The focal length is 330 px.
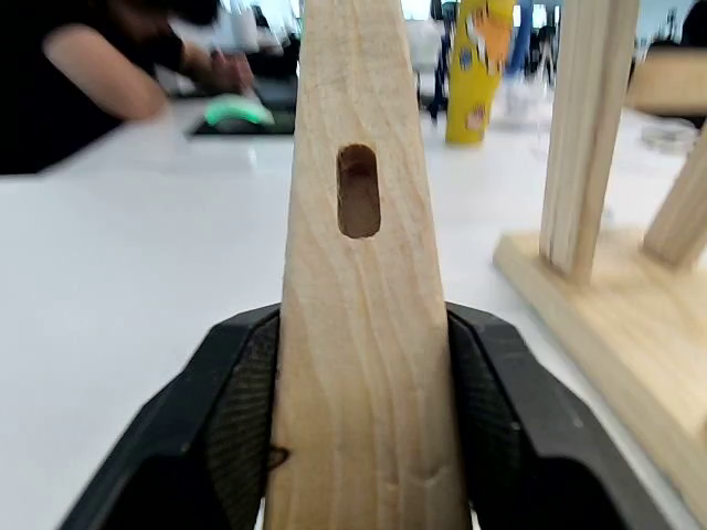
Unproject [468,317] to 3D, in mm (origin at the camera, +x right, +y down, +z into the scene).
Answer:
(26, 7, 79)

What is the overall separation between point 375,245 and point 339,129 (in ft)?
0.13

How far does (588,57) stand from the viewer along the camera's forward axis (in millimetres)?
162

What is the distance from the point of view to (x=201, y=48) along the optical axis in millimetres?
953

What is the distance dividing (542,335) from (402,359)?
0.594 feet

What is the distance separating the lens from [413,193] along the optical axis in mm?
95

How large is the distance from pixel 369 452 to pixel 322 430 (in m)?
0.01

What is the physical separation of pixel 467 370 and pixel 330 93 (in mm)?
91

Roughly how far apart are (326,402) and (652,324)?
0.21 metres

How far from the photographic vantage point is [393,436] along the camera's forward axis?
0.233ft

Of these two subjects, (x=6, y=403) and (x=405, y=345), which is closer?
(x=405, y=345)

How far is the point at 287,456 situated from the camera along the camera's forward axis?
70mm

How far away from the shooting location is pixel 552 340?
21.6cm

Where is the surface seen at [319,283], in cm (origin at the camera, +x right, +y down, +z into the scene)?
(-1.0, -0.1, 8.5)

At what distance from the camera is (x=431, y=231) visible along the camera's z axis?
0.09 m

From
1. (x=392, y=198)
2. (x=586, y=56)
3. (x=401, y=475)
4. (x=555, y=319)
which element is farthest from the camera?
(x=555, y=319)

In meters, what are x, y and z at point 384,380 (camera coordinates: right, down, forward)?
(0.006, 0.021, 0.076)

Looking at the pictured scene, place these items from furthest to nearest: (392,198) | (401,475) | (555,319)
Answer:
(555,319) → (392,198) → (401,475)

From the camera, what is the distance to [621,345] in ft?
0.59

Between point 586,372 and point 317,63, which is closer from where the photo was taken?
point 317,63

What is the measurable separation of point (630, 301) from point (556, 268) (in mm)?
45

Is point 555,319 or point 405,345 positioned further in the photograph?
point 555,319

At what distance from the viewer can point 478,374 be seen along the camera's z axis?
0.07 meters
